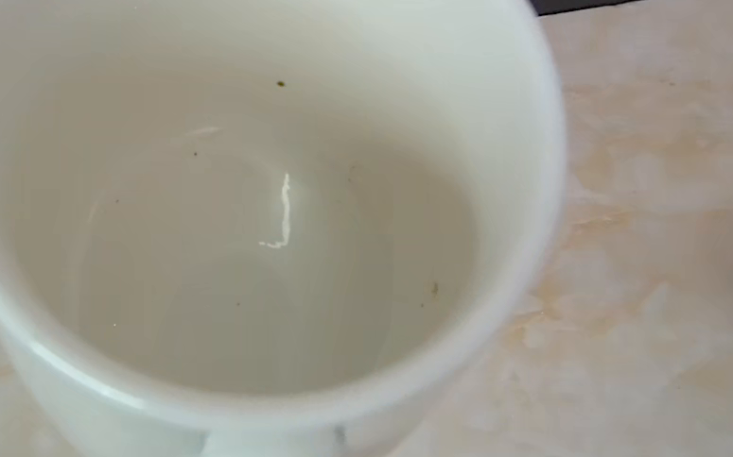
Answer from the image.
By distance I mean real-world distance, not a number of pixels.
how far between the spot at pixel (659,266) and the spot at pixel (477,448)
Roughly is fine. Spell it out. Answer: One hundred twenty millimetres
What's the 3D distance the spot at pixel (551,439) to the spot at pixel (632,133)? Roughly is fine. Spell it out. Answer: One hundred sixty-two millimetres
Report the point-to-point distance between the spot at pixel (511,108) and the spot at pixel (538,85). Roughly is fine. Spell it out. Answer: Five millimetres
